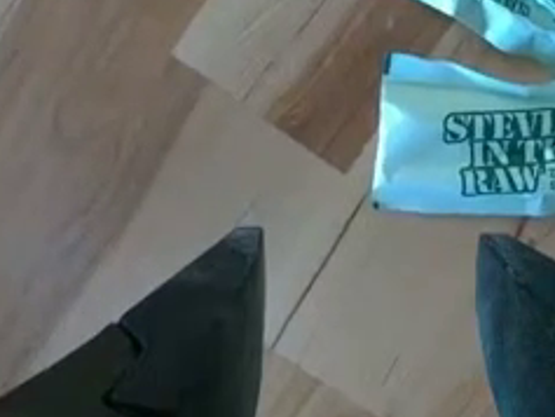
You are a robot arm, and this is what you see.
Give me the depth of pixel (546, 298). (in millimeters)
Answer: Roughly 84 millimeters.
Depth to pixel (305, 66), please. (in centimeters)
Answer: Looks like 15.4 centimeters.
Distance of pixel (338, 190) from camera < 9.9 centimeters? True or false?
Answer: False
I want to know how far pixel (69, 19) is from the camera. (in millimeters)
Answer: Pixel (69, 19) sits about 154 millimeters away.
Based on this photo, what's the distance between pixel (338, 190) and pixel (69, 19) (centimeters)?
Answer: The distance is about 6.6 centimeters.
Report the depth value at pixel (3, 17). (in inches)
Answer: 6.1 inches.
